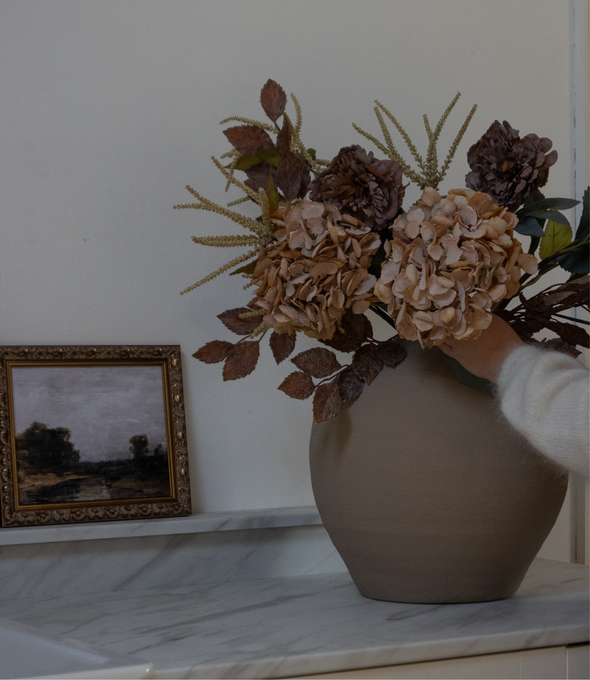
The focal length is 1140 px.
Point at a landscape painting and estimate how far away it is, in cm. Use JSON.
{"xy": [89, 433], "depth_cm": 141.9}
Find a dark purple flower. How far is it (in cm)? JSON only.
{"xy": [509, 165], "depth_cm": 122.6}
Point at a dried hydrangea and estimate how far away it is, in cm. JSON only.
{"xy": [450, 266], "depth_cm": 111.8}
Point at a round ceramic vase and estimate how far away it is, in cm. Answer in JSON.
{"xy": [432, 489], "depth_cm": 120.3}
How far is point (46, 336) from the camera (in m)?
1.445
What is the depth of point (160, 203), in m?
1.524
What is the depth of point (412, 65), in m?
1.678
